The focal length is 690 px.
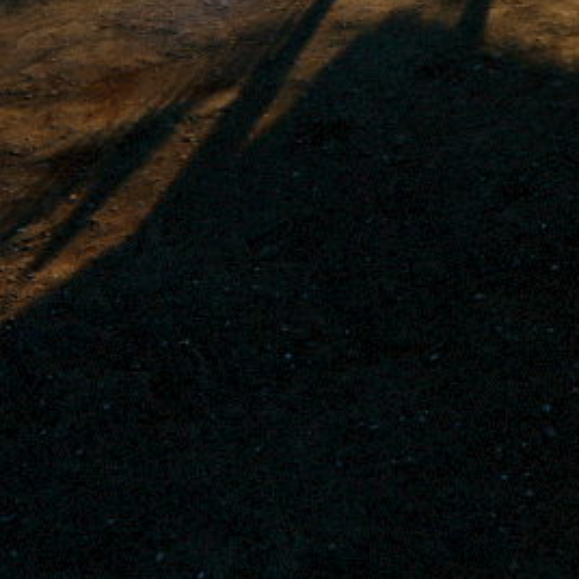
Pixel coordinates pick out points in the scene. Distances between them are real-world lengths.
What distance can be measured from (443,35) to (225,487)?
6.12m

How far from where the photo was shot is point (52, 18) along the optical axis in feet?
36.9

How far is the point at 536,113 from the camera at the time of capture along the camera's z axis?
6.60m

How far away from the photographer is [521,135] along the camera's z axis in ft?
21.0

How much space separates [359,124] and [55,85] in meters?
4.38

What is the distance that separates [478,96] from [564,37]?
5.15 ft

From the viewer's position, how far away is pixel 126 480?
4800 mm

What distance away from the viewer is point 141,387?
17.6ft

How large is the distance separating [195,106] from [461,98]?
307cm

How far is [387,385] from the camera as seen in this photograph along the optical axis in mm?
4724

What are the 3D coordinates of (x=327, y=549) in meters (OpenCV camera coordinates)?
(0.25, 1.49, 3.98)

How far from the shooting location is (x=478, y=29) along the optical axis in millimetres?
8145

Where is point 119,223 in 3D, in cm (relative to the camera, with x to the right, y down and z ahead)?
(-152, -62, 696)

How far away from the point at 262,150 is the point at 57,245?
2156 millimetres

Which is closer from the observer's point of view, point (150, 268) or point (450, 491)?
point (450, 491)

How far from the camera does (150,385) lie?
5360 mm

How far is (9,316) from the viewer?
20.6 ft

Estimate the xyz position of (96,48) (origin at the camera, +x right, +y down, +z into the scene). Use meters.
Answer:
(-2.51, -3.28, 10.09)

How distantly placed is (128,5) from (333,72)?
442 centimetres
